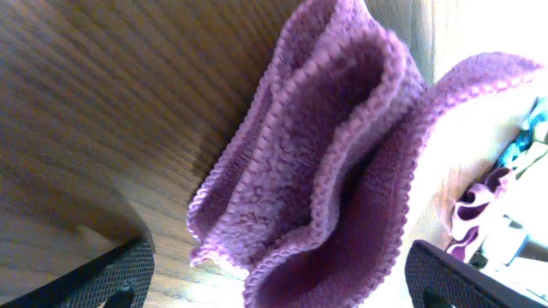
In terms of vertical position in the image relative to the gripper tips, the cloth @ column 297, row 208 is further up.
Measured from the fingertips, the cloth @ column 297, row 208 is 1 inch away.
